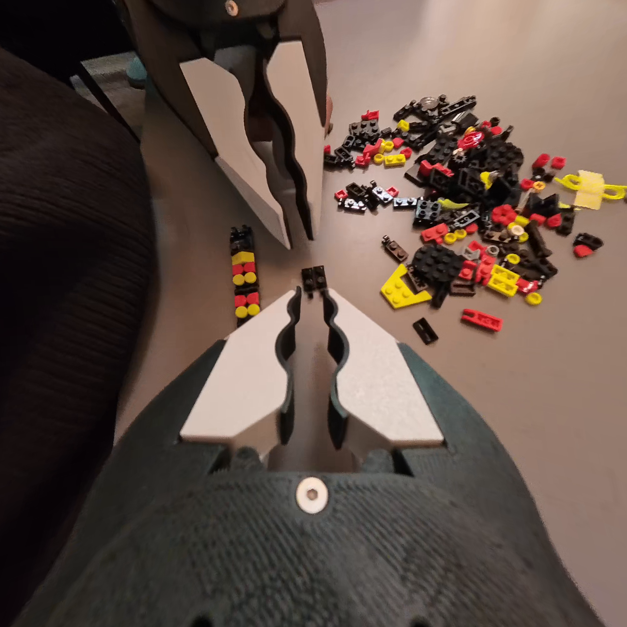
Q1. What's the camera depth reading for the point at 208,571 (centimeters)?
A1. 4.1

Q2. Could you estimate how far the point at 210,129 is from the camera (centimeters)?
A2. 13.6

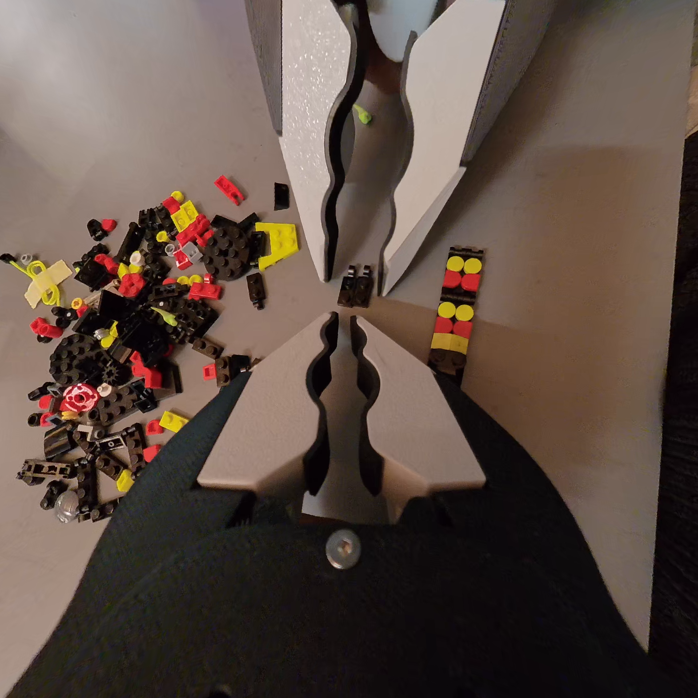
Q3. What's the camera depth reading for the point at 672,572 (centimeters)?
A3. 10.4

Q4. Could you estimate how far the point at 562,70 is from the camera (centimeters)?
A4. 16.7

